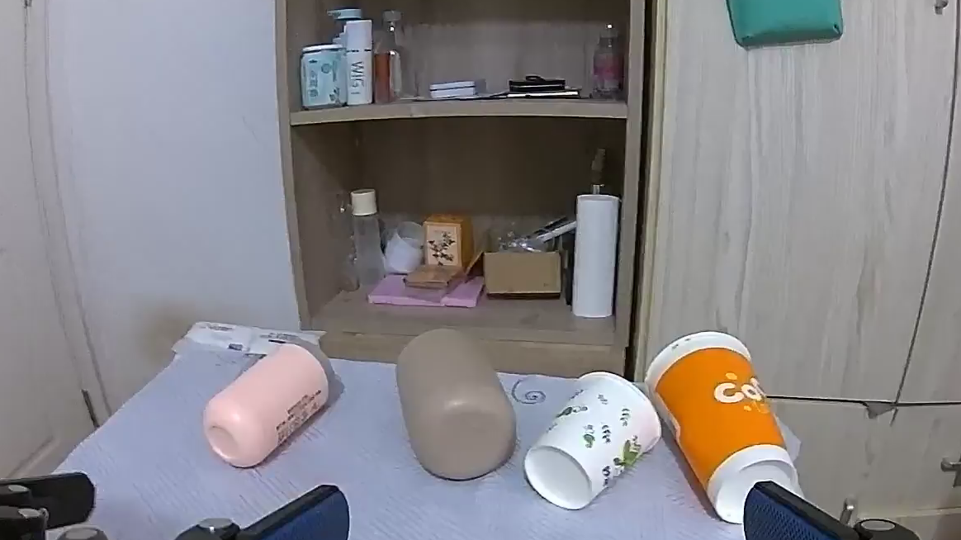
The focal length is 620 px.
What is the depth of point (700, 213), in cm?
69.2
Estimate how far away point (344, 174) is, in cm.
94.7
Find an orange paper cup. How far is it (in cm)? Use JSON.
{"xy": [701, 379], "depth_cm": 42.4}
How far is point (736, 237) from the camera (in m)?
0.698
